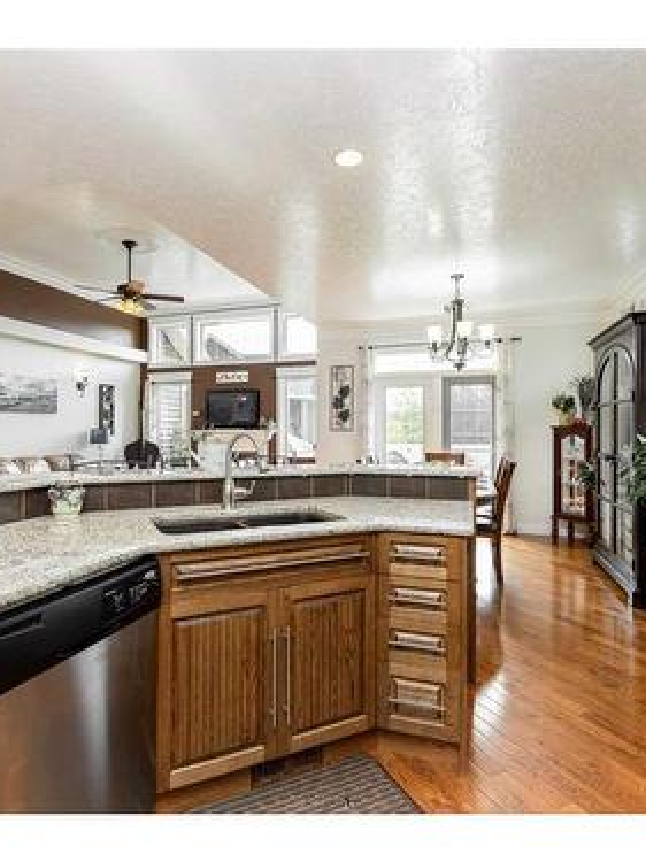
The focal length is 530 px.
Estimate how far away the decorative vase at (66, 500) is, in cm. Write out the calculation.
Endpoints: (47, 495), (85, 495)
Real span ≈ 15.3 cm
Span in pixels = 85 − 47 = 38 px
Distance = focal length × real span / span in pixels = 530 × 15.3 / 38 = 213.4 cm
